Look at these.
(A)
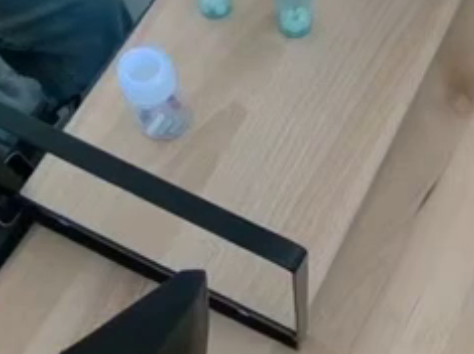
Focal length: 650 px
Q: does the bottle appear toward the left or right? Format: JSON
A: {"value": "left"}
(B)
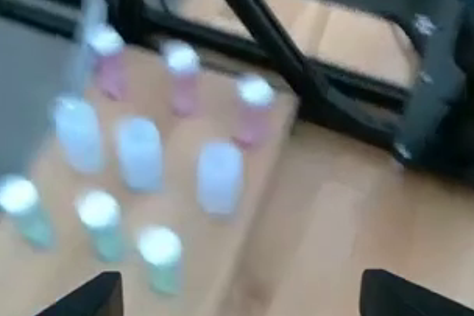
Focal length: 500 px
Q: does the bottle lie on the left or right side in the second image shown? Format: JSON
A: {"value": "left"}
